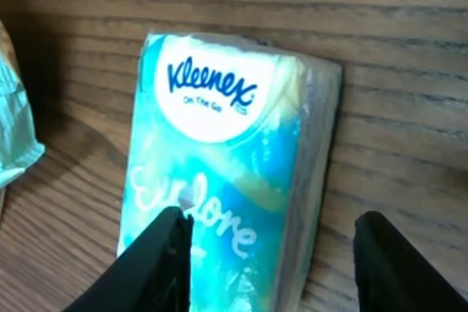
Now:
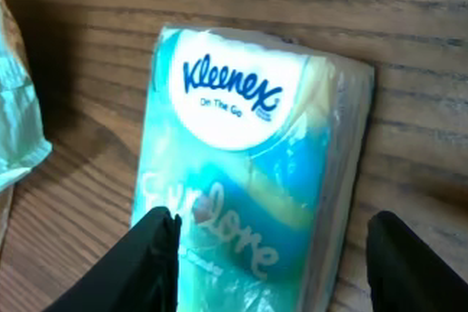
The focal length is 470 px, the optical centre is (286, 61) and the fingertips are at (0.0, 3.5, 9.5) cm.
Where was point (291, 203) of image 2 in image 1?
[267, 187]
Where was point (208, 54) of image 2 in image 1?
[190, 56]
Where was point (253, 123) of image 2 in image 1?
[232, 117]
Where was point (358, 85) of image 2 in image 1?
[326, 81]
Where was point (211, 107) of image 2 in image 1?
[194, 104]
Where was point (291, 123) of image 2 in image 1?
[265, 116]
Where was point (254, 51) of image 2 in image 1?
[232, 53]
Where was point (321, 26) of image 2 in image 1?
[294, 30]
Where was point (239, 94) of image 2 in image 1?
[218, 92]
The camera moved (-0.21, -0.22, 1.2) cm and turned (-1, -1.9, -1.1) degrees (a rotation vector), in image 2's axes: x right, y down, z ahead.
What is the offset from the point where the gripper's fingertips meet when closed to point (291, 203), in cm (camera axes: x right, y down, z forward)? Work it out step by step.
Match in image 1: (267, 187)
Lens distortion: small
With the camera's turn undone = (267, 187) rotated by (1, 1.9, 1.1) degrees = (280, 178)
Parallax in y = 178 - 203 = -25 px
Pixels from centre = 178 - 61 = 117 px
Depth = (focal length * move down - pixels from centre * move ahead) / parallax = (470 * (-0.22) - 117 * 1.2) / (-25) = (-103.4 - 140.4) / (-25) = -243.8 / (-25) = 9.8 cm
Right of the camera = (x - centre x) * depth / focal length = (291 - 286) * 9.8 / 470 = 0.1 cm
Down from the camera = (y - centre y) * depth / focal length = (203 - 61) * 9.8 / 470 = 3.0 cm
From the fingertips = (right, down, depth) - fingertips = (0.1, 3.0, 9.8) - (0.0, 3.5, 9.5) = (0.1, -0.5, 0.3) cm
If I closed now, would that point be between the fingertips? yes
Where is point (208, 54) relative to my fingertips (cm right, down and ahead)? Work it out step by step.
Match in image 1: (190, 56)
Lens distortion: small
With the camera's turn undone = (190, 56) rotated by (1, 1.9, 1.1) degrees = (206, 46)
Parallax in y = 46 - 54 = -8 px, too small to triangulate
Estimated depth: about 11.1 cm
Right of the camera = (x - centre x) * depth / focal length = (208 - 286) * 11.1 / 470 = -1.8 cm
Down from the camera = (y - centre y) * depth / focal length = (54 - 61) * 11.1 / 470 = -0.2 cm
From the fingertips = (right, down, depth) - fingertips = (-1.8, -0.2, 11.1) - (0.0, 3.5, 9.5) = (-1.8, -3.7, 1.6) cm
If I closed now, would that point be between the fingertips? no
